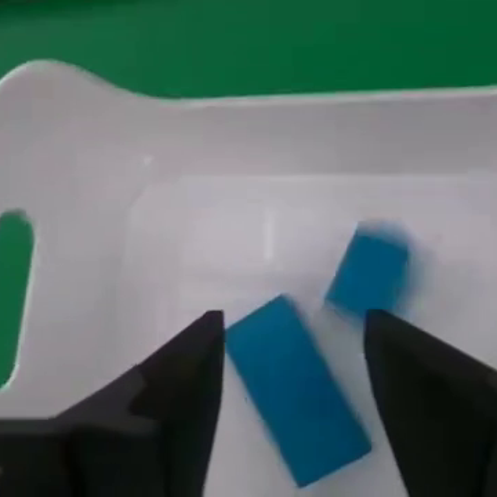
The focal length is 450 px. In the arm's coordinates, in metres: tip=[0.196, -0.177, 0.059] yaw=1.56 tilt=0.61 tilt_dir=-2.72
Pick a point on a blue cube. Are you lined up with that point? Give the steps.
Blue cube: at (370, 269)
Spot straight below the gripper: (324, 330)
Gap right in the image: about 0.018 m
Gap up in the image: about 0.019 m
Image right, in the arm's axes = (cos(yaw), sin(yaw)) = (cos(1.56), sin(1.56)) = (0.011, 1.000)
Image up, in the arm's axes = (-sin(yaw), cos(yaw)) = (-1.000, 0.011)
Move = gap right * image right + gap up * image up = 0.018 * (0.011, 1.000) + 0.019 * (-1.000, 0.011) = (-0.019, 0.018) m
New position = tip + move = (0.196, -0.177) + (-0.019, 0.018) = (0.177, -0.159) m
Distance to move = sqrt((-0.019)^2 + 0.018^2) = 0.026 m
Lined up (within 0.02 m)? 0.026 >= 0.02, so no
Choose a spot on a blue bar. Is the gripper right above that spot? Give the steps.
Blue bar: at (296, 394)
Spot straight below the gripper: (324, 330)
Gap right in the image: about -0.009 m
Gap up in the image: about -0.021 m
Image right, in the arm's axes = (cos(yaw), sin(yaw)) = (cos(1.56), sin(1.56)) = (0.011, 1.000)
Image up, in the arm's axes = (-sin(yaw), cos(yaw)) = (-1.000, 0.011)
Move = gap right * image right + gap up * image up = -0.009 * (0.011, 1.000) + (-0.021) * (-1.000, 0.011) = (0.021, -0.009) m
New position = tip + move = (0.196, -0.177) + (0.021, -0.009) = (0.217, -0.186) m
Distance to move = sqrt(0.021^2 + (-0.009)^2) = 0.023 m
Lined up (within 0.02 m)? 0.023 >= 0.02, so no
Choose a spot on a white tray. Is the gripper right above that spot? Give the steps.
White tray: at (55, 153)
Spot straight below the gripper: (324, 330)
Gap right in the image: about -0.081 m
Gap up in the image: about 0.057 m
Image right, in the arm's axes = (cos(yaw), sin(yaw)) = (cos(1.56), sin(1.56)) = (0.011, 1.000)
Image up, in the arm's axes = (-sin(yaw), cos(yaw)) = (-1.000, 0.011)
Move = gap right * image right + gap up * image up = -0.081 * (0.011, 1.000) + 0.057 * (-1.000, 0.011) = (-0.058, -0.080) m
New position = tip + move = (0.196, -0.177) + (-0.058, -0.080) = (0.138, -0.257) m
Distance to move = sqrt((-0.058)^2 + (-0.080)^2) = 0.099 m
Lined up (within 0.02 m)? 0.099 >= 0.02, so no
